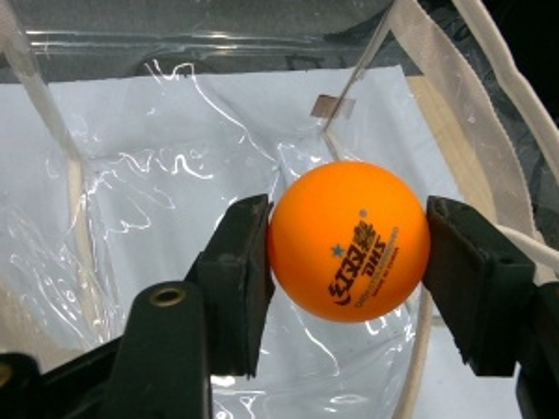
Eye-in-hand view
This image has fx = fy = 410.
closer one? pixel (515, 21) / pixel (457, 354)
Closer: pixel (457, 354)
closer one? pixel (412, 114) / pixel (13, 92)
Closer: pixel (13, 92)
closer one? pixel (295, 306) / pixel (351, 138)
Closer: pixel (295, 306)
How far is pixel (345, 118) from me, looking through this camera?
Roughly 36.2 cm from the viewpoint.
